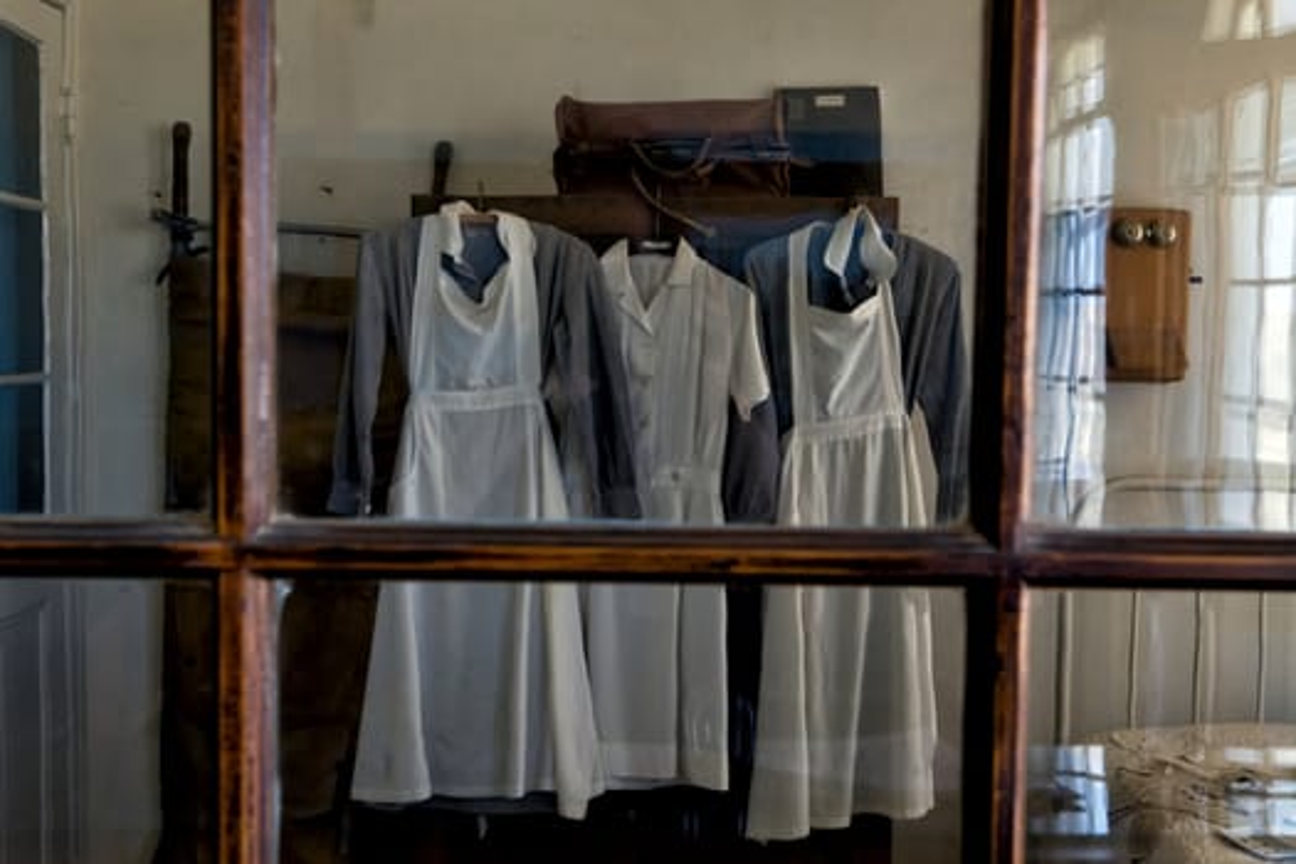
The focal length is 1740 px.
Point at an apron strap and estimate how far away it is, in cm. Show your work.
Pixel: (801, 324)
Edge pixels: (798, 230), (801, 423)
Size in the image = √((801 − 798)² + (423 − 230)²) = 193 px
Real size ≈ 38.1 cm
Distance from the camera = focal length × real size / size in the image = 1740 × 38.1 / 193 = 343.5 cm
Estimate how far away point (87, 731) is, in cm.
317.5
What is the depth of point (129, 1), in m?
3.49
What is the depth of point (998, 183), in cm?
174.5
